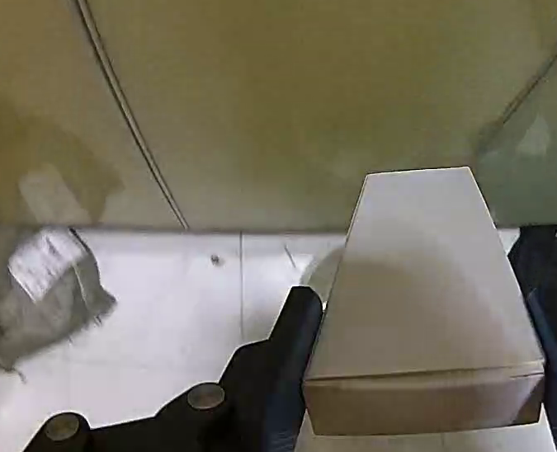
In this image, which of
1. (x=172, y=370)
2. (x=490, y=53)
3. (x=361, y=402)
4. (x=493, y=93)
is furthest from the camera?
(x=172, y=370)

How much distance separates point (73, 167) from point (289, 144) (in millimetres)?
288

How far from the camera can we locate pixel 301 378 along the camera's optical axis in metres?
0.099

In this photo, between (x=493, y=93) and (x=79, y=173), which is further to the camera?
(x=79, y=173)

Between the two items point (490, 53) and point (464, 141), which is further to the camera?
point (464, 141)

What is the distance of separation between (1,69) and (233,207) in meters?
0.383

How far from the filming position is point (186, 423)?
7.5 cm

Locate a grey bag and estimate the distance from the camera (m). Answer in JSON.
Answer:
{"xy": [29, 294], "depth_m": 0.683}

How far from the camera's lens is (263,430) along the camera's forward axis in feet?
0.249

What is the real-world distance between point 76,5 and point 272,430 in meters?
0.354

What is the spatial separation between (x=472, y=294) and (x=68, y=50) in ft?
1.282

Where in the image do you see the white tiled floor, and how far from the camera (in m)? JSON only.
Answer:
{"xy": [161, 294], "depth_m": 0.749}

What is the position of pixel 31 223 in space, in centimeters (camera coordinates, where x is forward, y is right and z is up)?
(74.5, -40.0, -0.5)

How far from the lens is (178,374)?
71.4cm

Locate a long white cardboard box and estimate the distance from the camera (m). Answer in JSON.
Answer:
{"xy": [425, 294], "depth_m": 0.120}

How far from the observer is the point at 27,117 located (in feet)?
1.650

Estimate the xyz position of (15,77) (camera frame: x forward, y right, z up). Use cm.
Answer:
(42.8, -26.3, 12.8)

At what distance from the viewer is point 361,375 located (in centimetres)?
9.5

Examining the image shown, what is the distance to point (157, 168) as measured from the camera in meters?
0.608

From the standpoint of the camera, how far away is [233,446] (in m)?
0.074
